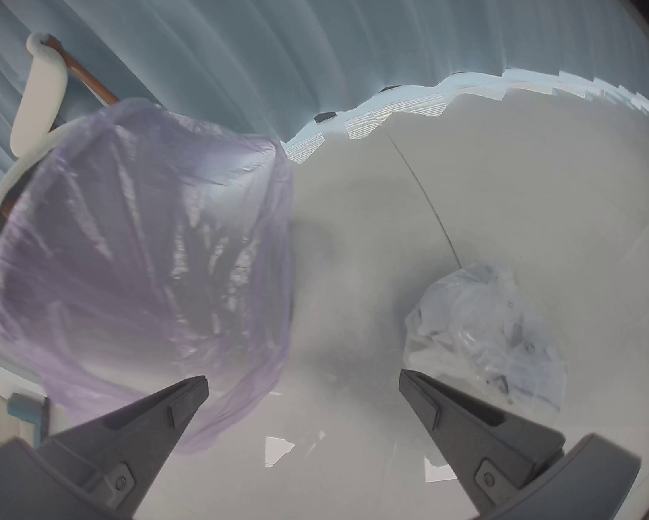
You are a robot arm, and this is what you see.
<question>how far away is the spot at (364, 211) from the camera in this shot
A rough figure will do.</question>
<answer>0.28 metres</answer>
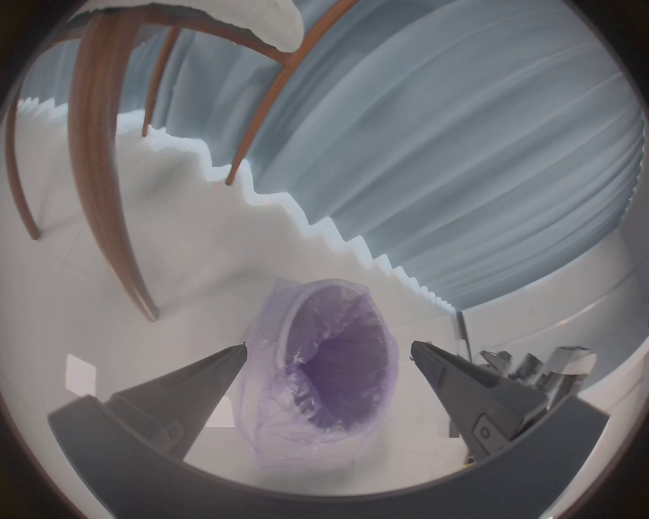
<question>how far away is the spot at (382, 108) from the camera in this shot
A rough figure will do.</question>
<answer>0.35 metres</answer>
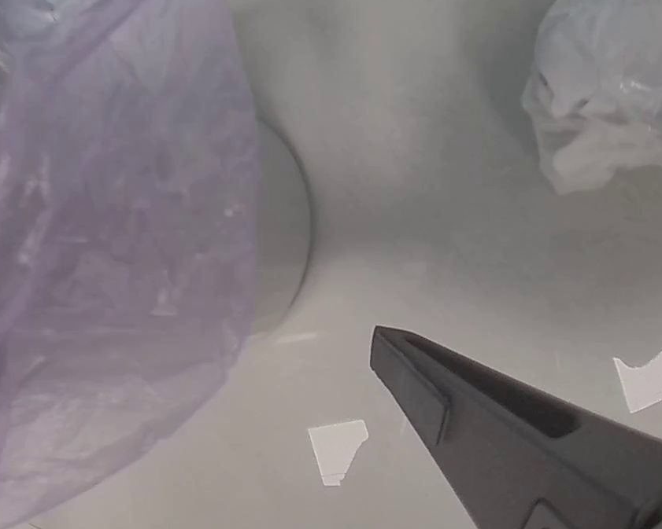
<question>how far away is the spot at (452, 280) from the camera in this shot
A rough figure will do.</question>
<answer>0.22 metres</answer>
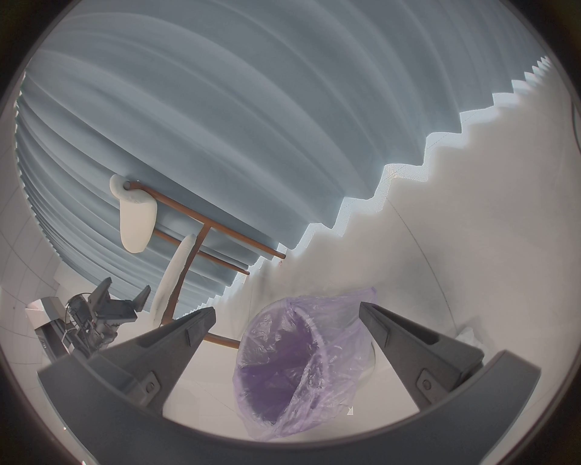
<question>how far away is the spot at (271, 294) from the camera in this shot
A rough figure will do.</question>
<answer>0.71 metres</answer>
